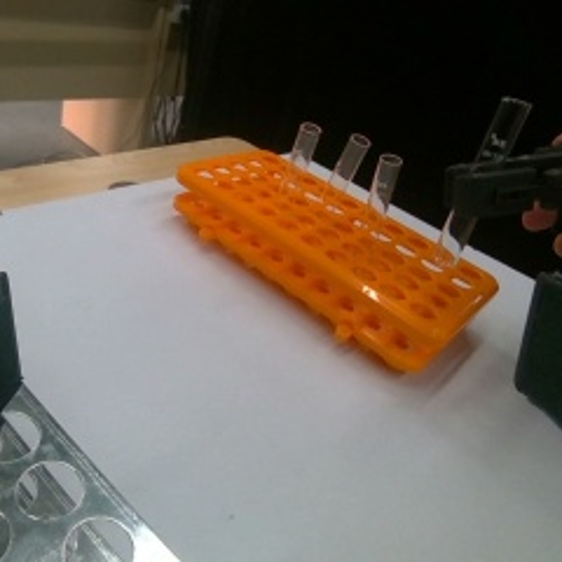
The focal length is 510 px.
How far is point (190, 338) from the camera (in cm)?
32.8
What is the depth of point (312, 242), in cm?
37.2
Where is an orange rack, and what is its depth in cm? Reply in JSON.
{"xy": [350, 261], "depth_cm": 35.5}
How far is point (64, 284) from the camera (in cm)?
34.3
